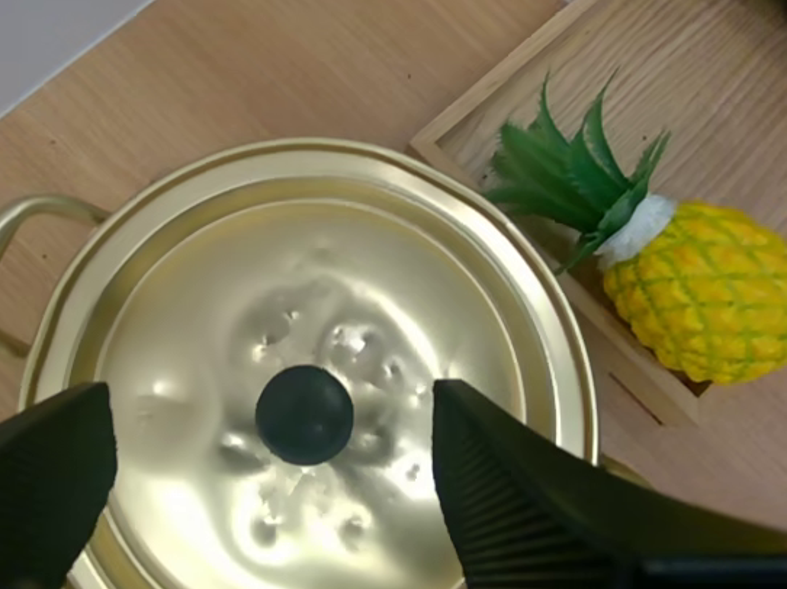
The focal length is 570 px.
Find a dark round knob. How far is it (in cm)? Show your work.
Position in the image: (304, 414)
Edge pixels: (270, 381), (338, 450)
Size in the image = √((338 − 270)² + (450 − 381)²) = 97 px
Real size ≈ 2.7 cm
Depth = focal length × real size ÷ size in the image = 570 × 2.7 ÷ 97 = 15.9 cm
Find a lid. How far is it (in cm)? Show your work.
Position in the image: (269, 309)
Edge pixels: (26, 378), (588, 378)
Size in the image = 588 − 26 = 562 px
Real size ≈ 16.8 cm
Depth = focal length × real size ÷ size in the image = 570 × 16.8 ÷ 562 = 17.0 cm
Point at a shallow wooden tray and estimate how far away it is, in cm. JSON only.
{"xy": [691, 31], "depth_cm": 27.0}
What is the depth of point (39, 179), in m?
0.26
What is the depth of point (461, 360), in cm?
17.1
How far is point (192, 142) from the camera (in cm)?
26.5
